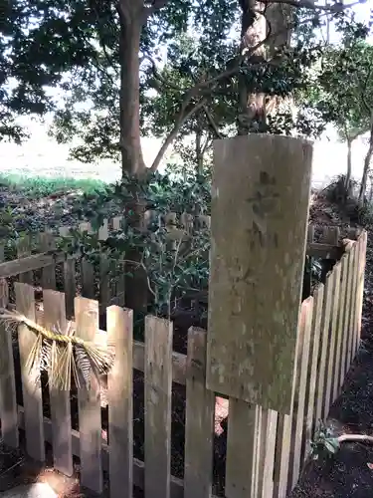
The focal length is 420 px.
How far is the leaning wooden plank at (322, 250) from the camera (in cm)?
310.7
